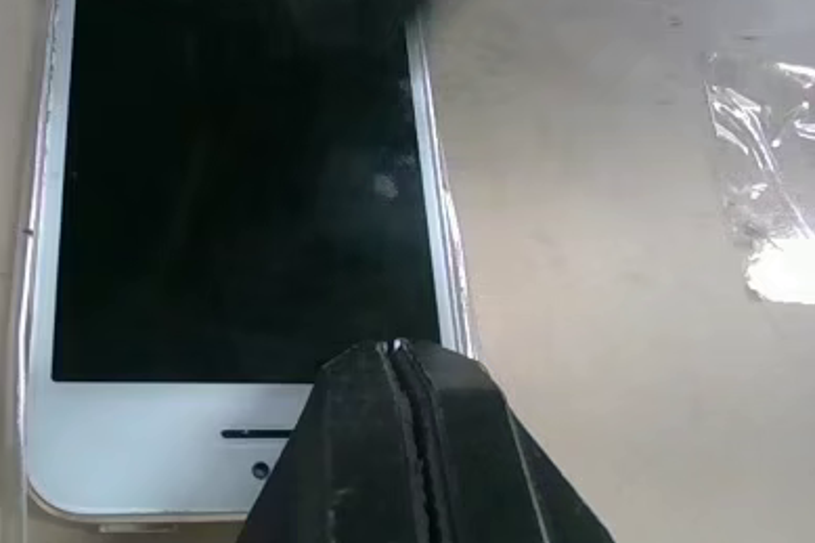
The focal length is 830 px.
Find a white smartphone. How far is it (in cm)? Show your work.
Pixel: (260, 271)
Edges: (34, 180), (443, 180)
Apparent size = 443 - 34 = 409 px
Real size: about 6.0 cm
Depth = focal length * real size / apparent size = 830 * 6.0 / 409 = 12.2 cm
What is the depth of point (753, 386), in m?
0.12
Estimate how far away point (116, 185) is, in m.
0.11
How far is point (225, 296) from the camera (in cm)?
10.9
